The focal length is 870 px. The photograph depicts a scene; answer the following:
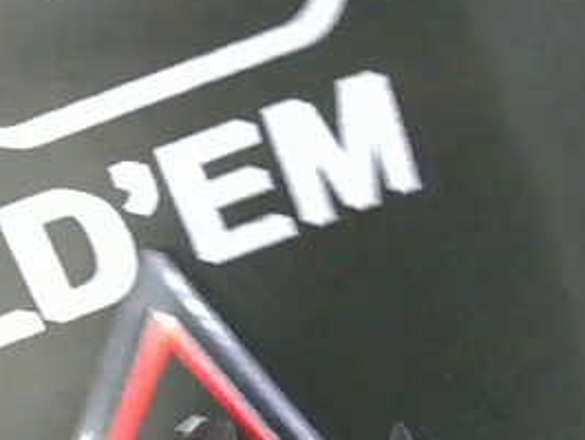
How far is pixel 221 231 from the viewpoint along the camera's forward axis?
161 mm

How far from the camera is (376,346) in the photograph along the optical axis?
0.167 m

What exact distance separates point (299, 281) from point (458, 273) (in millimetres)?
31

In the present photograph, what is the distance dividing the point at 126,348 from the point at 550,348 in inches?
3.26

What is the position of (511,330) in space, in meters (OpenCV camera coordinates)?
(0.043, 0.022, 0.169)

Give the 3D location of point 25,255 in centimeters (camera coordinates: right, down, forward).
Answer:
(-4.8, 0.7, 15.8)

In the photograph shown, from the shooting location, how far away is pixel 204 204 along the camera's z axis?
6.29 inches

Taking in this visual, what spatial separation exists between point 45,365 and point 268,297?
0.043 m

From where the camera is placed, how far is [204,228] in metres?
0.160

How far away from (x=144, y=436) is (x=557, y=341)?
0.273 feet

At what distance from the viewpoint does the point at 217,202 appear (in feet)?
0.524

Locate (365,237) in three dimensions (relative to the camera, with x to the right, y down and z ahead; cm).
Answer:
(1.4, 0.4, 16.3)

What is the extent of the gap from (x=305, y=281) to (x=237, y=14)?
0.049m

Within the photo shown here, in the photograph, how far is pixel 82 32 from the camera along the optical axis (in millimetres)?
154

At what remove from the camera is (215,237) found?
16.1 cm

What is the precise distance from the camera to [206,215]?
0.160m

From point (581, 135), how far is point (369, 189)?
0.041m

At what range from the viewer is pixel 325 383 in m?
0.167
